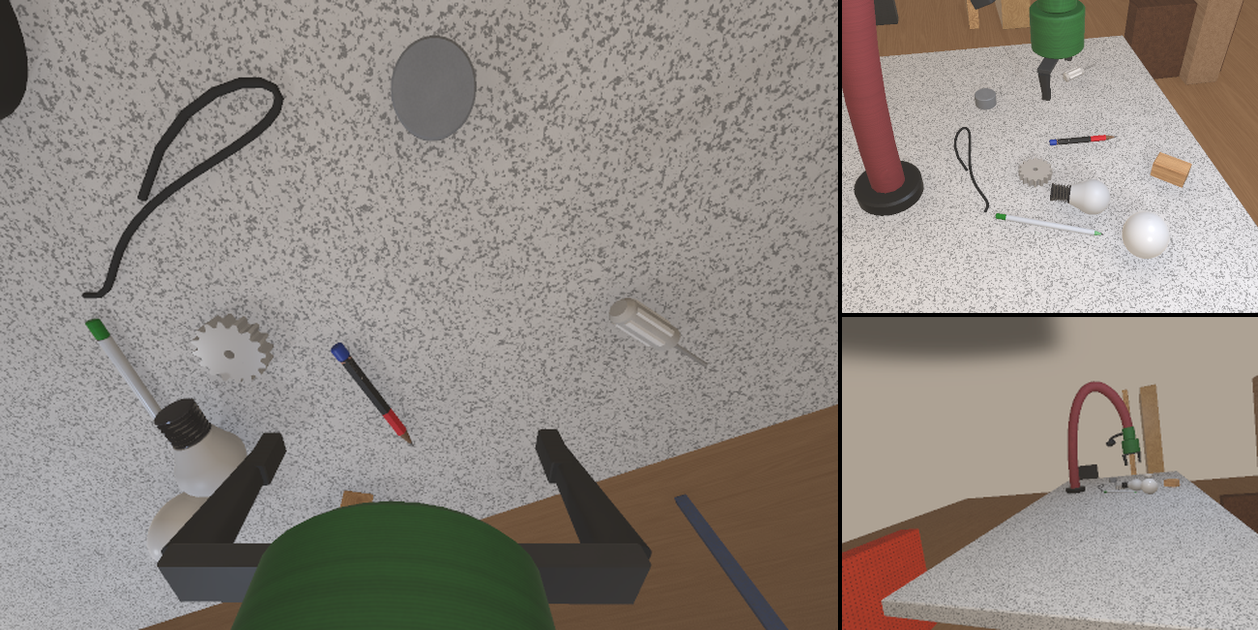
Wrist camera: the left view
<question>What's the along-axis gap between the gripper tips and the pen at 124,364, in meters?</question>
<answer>0.085 m</answer>
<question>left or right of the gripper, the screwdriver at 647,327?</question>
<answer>right</answer>
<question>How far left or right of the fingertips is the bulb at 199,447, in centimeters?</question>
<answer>left by 15.3 cm</answer>
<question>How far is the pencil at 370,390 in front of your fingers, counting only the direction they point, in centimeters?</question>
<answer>8.3 cm</answer>
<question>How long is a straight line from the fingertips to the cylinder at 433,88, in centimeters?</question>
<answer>15.2 cm</answer>
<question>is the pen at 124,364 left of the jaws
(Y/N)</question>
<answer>Y</answer>
